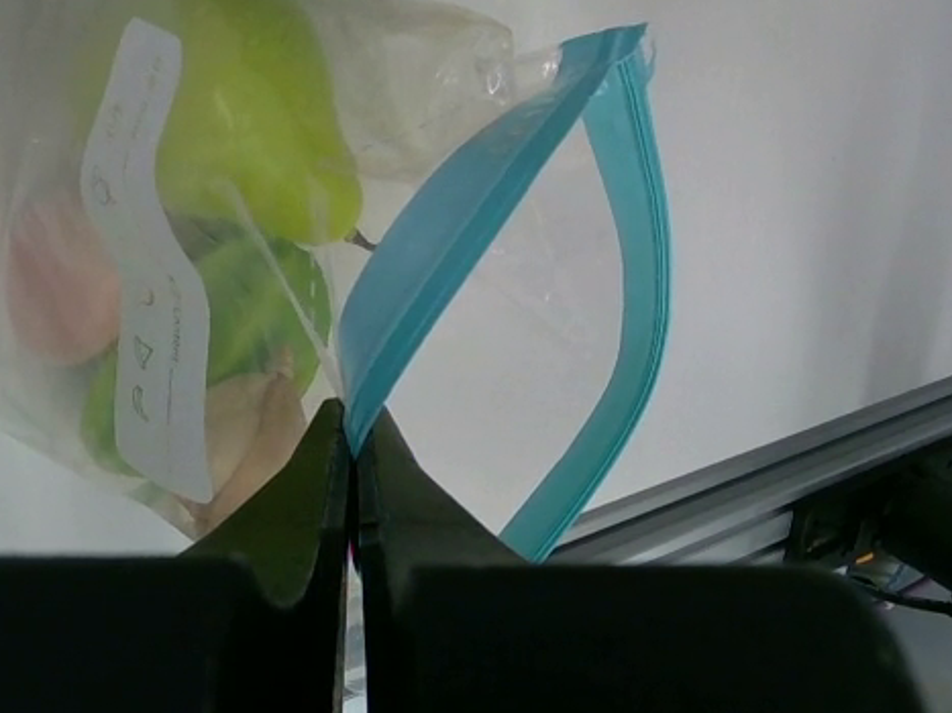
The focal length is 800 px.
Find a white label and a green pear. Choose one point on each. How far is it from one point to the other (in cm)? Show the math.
White label: at (166, 302), depth ≈ 25.2 cm
Green pear: at (251, 133), depth ≈ 25.2 cm
Offset in the image plane ≈ 6.0 cm
Depth offset = 25.2 - 25.2 = 0.0 cm
Total distance = sqrt(offset in the image plane^2 + depth offset^2) = sqrt(6.0^2 + 0.0^2) = 6.0 cm
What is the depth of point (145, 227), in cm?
25.3
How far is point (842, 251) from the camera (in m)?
0.439
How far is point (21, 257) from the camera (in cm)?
25.3
